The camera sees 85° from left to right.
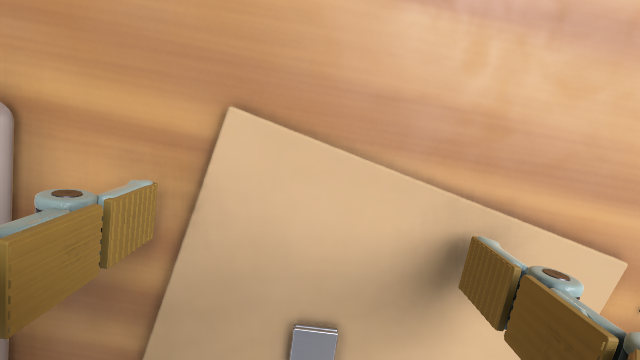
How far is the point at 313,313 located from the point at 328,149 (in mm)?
103

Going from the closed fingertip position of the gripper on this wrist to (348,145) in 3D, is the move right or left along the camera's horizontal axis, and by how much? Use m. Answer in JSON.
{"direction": "right", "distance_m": 0.021}

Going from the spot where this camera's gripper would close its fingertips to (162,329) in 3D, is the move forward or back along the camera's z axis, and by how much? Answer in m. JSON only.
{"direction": "forward", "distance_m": 0.022}

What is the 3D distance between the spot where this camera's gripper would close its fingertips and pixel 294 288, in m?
0.04

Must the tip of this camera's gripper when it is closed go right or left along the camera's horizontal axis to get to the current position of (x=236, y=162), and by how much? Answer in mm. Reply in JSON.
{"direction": "left", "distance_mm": 44}

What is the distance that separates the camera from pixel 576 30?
0.20 m

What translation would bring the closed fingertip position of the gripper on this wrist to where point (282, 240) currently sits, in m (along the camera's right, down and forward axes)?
(-0.018, 0.004, 0.012)

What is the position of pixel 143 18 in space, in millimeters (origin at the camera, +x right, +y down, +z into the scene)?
(-98, -89, 194)

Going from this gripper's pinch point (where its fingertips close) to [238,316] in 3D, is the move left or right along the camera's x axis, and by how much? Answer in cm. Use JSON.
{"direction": "left", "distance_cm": 4.7}

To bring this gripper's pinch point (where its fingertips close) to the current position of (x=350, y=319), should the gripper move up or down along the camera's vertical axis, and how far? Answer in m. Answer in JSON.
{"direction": "down", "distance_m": 0.056}

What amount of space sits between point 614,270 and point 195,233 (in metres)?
0.26

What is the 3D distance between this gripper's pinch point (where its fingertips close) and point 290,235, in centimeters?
1.8

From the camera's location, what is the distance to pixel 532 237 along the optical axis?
21.1 cm

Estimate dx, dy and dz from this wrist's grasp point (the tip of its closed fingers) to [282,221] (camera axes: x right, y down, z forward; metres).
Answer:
(-0.018, -0.007, 0.010)

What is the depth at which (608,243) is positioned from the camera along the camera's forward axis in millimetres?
220

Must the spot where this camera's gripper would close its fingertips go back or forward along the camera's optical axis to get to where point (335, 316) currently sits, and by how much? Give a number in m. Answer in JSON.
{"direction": "forward", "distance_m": 0.021}

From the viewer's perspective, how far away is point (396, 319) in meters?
0.22

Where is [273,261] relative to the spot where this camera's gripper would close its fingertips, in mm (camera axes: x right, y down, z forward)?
(-24, 18, 14)

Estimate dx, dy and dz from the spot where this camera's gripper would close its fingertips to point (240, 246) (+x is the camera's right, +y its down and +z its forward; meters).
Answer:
(-0.044, 0.008, 0.012)
